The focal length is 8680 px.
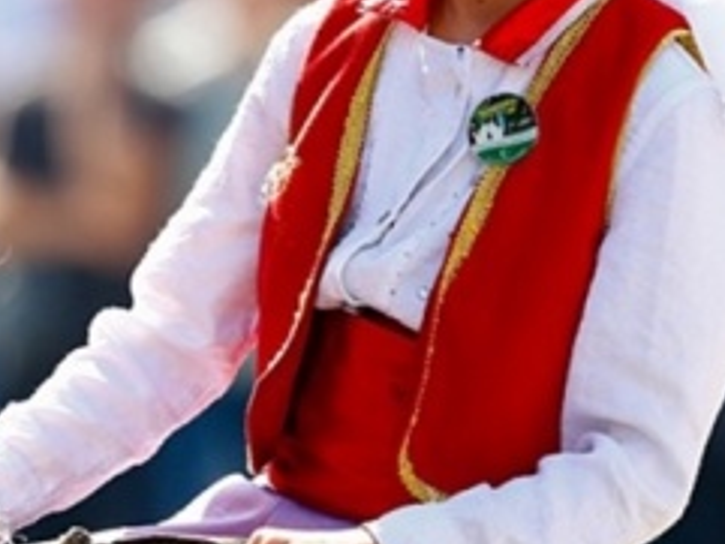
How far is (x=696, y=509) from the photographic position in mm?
25350

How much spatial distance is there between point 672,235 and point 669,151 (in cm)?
11

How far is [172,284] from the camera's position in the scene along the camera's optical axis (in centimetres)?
1107

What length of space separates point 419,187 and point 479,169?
137 mm

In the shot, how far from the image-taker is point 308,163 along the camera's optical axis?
10.7m

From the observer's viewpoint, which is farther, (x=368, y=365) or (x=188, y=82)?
(x=188, y=82)

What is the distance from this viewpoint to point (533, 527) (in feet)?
32.2

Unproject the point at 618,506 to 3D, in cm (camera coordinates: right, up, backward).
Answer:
(29, -27, -991)

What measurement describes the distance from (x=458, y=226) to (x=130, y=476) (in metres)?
16.0

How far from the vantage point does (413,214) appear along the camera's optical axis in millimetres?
10377

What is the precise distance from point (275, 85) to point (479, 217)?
0.88 m

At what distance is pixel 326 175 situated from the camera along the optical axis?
10602mm

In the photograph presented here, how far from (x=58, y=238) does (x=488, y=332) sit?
1622cm

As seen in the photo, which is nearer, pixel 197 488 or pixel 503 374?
pixel 503 374

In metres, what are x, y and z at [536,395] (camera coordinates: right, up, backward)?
(0.20, -0.14, -10.12)

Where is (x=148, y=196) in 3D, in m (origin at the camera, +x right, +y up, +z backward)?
(-0.65, 0.23, -26.43)

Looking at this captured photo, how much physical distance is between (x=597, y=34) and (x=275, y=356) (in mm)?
621

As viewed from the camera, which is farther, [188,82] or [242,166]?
[188,82]

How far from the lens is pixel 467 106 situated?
10409 millimetres

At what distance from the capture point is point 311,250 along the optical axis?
34.6 ft

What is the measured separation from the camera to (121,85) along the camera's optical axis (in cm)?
2707
